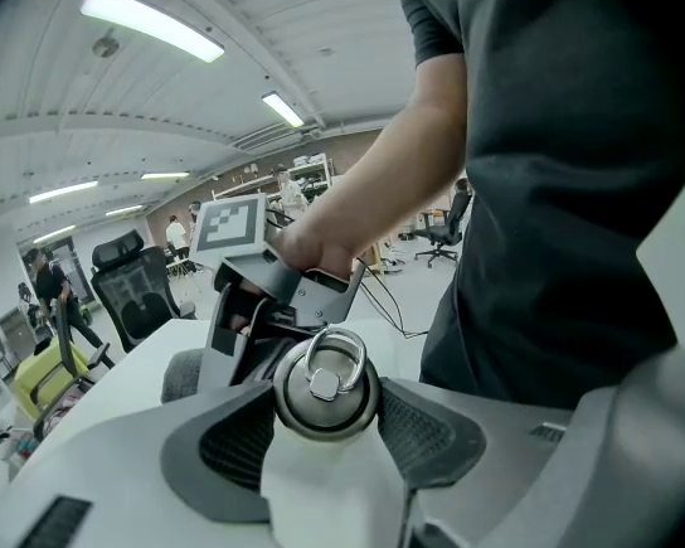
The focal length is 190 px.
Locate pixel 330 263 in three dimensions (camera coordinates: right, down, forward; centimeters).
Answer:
(-1.1, -0.9, 17.3)

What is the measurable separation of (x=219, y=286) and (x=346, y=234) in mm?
121

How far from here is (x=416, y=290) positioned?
2.040 metres

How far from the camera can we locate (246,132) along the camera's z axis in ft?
10.556

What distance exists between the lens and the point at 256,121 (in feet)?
9.537

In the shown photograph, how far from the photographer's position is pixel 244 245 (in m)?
0.134

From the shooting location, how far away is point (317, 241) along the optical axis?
0.171 meters

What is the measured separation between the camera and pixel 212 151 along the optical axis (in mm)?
3379

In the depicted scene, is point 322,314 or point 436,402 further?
point 322,314

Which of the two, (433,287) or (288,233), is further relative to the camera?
(433,287)

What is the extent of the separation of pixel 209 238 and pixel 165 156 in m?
4.995

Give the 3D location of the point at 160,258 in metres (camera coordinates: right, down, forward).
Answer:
(-1.130, -0.116, 0.894)

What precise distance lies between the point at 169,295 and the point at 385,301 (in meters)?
1.815

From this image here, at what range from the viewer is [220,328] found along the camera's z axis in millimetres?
122

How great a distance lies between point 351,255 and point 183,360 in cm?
18.6

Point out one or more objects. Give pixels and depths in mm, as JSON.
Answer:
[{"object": "small cylindrical brushed-metal drink container", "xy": [326, 391], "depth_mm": 86}]

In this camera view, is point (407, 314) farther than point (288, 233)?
Yes

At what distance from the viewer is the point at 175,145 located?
8.215ft
